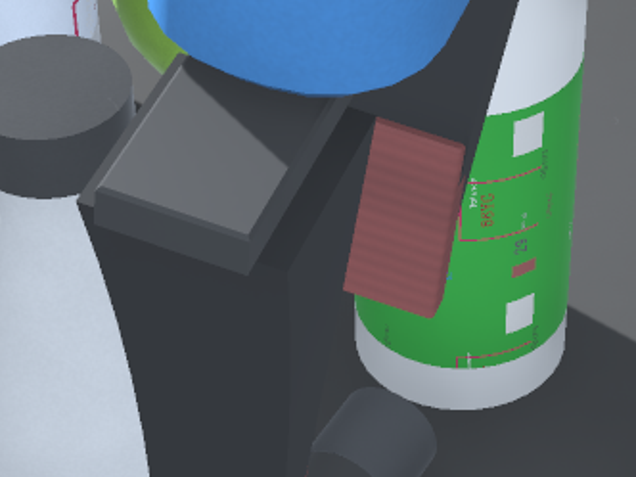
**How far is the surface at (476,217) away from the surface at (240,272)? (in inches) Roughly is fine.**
Approximately 12 inches.

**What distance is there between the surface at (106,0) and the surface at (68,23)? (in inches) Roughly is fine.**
Approximately 4 inches.

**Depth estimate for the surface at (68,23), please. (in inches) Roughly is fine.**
Approximately 25 inches.

